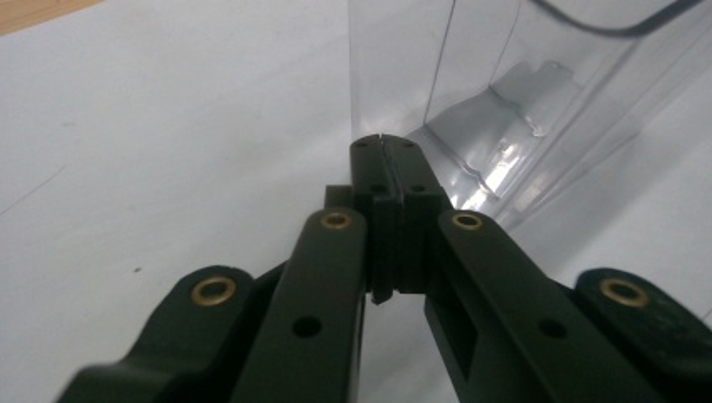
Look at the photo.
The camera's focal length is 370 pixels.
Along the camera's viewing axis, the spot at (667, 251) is 13.8 centimetres out.
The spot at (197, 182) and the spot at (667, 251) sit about 18.7 centimetres from each other.
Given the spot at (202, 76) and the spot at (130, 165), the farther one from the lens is the spot at (202, 76).
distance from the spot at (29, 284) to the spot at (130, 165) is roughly 5.5 centimetres
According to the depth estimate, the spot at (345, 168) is 15.4 centimetres from the camera.
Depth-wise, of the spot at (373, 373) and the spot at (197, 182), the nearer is the spot at (373, 373).
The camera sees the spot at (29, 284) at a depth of 12.9 centimetres.
